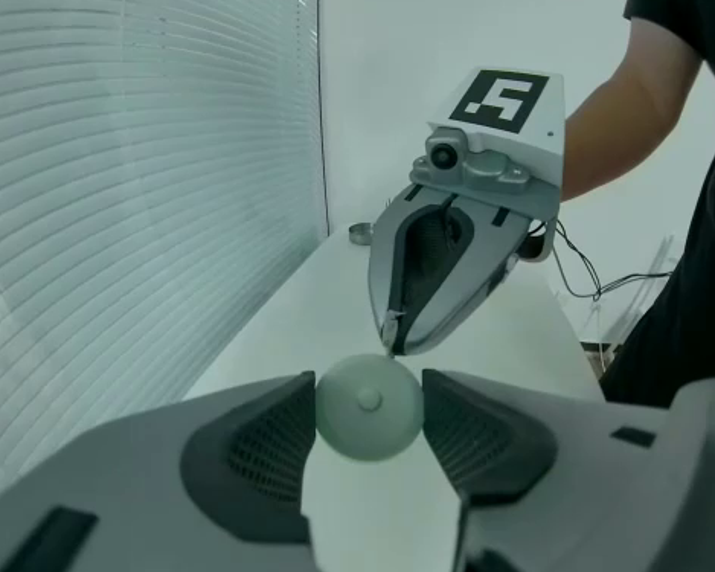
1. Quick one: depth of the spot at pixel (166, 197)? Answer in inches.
About 10.2 inches.
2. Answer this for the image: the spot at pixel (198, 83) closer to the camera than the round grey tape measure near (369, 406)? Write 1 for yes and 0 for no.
0
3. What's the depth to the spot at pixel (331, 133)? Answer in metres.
Somewhere near 0.592 metres.
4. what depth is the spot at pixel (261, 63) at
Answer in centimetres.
About 31.9 centimetres.
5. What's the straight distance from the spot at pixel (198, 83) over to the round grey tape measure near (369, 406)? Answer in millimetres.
It's about 457 millimetres.
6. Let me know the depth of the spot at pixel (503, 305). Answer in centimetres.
The spot at pixel (503, 305) sits about 41.2 centimetres away.
